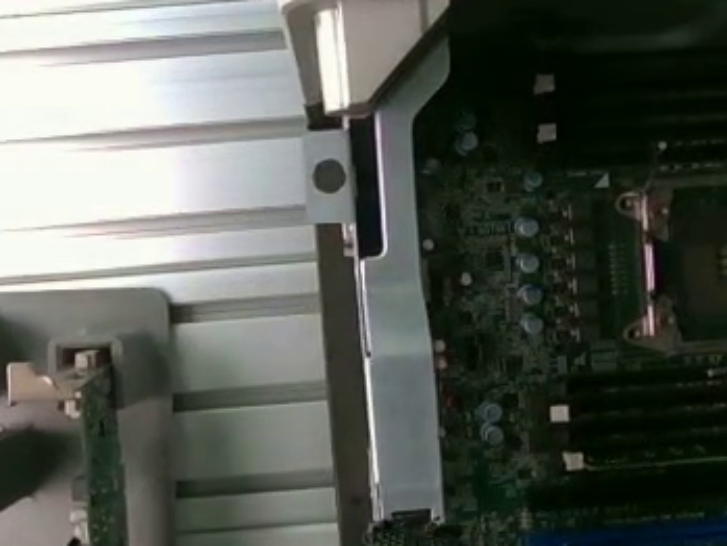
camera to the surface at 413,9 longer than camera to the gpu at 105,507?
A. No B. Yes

A. No

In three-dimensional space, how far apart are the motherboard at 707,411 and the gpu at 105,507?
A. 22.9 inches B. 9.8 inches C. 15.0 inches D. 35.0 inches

B. 9.8 inches

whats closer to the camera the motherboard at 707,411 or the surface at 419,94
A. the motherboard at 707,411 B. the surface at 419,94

B. the surface at 419,94

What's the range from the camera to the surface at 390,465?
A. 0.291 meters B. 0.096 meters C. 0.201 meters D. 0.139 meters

C. 0.201 meters

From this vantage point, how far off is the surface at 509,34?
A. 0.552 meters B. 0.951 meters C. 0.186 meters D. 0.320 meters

D. 0.320 meters

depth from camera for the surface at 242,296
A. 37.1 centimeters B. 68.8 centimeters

A. 37.1 centimeters

